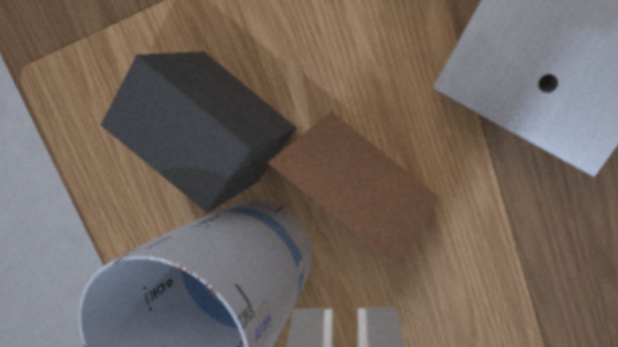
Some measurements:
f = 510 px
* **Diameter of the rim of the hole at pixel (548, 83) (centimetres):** 0.7
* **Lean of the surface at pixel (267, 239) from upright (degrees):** 6
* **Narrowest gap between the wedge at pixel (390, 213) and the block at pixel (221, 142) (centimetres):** 0.9
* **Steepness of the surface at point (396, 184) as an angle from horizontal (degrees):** 73
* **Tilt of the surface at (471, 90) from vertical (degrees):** 90
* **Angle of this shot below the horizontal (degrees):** 66
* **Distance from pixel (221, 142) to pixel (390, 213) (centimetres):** 7.5
